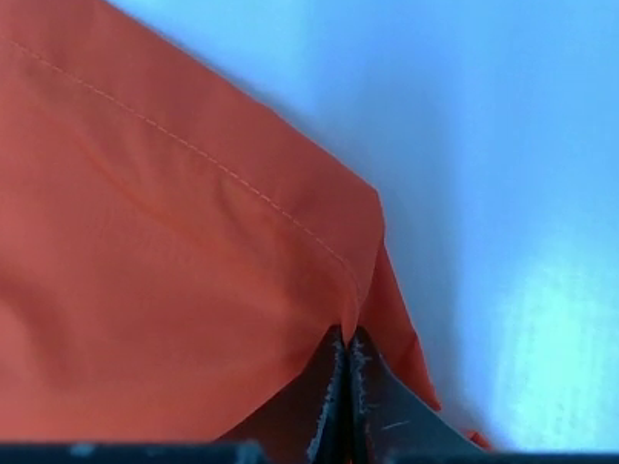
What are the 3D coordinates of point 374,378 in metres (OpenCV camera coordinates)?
(0.012, 0.027, 0.107)

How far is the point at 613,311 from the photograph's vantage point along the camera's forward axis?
0.511ft

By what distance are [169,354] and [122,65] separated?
0.277ft

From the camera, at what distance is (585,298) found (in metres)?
0.157

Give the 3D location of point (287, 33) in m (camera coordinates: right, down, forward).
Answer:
(-0.005, -0.054, 0.167)

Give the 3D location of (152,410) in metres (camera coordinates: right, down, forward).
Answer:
(-0.047, 0.054, 0.177)

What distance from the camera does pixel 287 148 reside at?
0.553 ft

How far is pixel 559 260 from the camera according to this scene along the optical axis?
158mm

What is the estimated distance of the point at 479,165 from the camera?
6.30 inches

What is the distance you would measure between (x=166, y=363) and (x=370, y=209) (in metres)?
0.078

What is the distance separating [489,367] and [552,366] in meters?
0.017

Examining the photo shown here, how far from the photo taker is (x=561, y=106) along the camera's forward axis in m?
0.155

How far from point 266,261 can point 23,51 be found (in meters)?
0.093

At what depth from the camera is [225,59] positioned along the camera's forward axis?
172 millimetres

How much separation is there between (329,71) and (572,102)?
0.213 feet

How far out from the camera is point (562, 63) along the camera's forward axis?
15.4cm

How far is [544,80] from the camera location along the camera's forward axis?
155 mm
